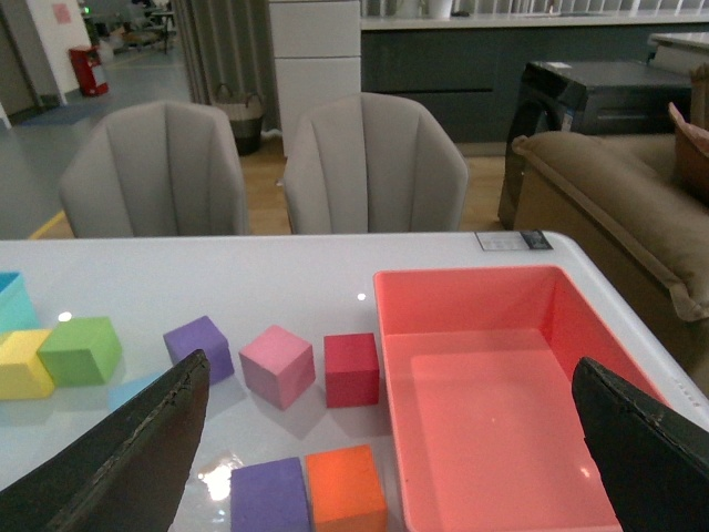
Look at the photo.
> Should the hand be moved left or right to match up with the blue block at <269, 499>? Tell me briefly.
left
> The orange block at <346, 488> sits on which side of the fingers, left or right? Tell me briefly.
Easy: left.
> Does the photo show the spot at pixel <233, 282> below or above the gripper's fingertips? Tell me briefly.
In the photo, the spot at pixel <233, 282> is above the gripper's fingertips.
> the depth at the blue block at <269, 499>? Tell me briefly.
It's roughly 35.9 centimeters from the lens.
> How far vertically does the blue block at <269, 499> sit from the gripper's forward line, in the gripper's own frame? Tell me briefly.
Offset is 27.2 centimeters down.
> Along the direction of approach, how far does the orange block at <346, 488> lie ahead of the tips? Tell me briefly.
About 15.6 centimeters, forward only.
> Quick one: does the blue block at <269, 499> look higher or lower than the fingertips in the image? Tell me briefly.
In the image, the blue block at <269, 499> appears lower than the fingertips.
